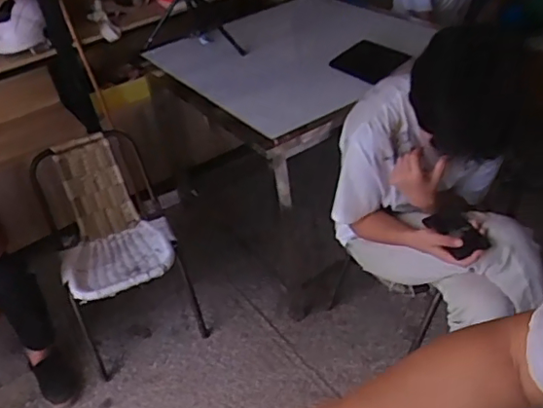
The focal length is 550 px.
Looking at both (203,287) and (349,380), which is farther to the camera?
(203,287)

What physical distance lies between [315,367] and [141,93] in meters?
1.128

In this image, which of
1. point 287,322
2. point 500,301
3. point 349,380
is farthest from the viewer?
point 287,322

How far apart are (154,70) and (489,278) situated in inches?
56.22

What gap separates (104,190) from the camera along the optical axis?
5.827 feet

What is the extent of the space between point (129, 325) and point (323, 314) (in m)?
0.652

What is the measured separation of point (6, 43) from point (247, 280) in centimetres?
112.8

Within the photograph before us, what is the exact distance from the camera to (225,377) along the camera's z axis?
5.466 ft

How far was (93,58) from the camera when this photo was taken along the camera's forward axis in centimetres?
200.4

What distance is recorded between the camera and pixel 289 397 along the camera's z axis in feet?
5.209

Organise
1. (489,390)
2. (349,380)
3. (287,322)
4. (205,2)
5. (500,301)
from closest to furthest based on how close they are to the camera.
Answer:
(489,390) → (500,301) → (349,380) → (287,322) → (205,2)

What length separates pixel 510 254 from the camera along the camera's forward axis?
3.597 ft

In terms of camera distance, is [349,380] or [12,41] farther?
[12,41]

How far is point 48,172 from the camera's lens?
1.773 metres

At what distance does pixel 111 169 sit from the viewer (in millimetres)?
1771

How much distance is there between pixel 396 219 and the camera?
4.280 feet

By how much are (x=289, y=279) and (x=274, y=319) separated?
0.145 m

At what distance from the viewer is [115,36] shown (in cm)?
200.0

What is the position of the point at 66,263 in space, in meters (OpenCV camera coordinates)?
(-0.620, 0.180, 1.669)

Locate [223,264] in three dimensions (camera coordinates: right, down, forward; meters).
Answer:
(-0.194, 0.243, 2.231)

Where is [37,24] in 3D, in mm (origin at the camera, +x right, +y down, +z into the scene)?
(-758, -580, 1793)

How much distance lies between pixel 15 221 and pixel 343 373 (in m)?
1.355
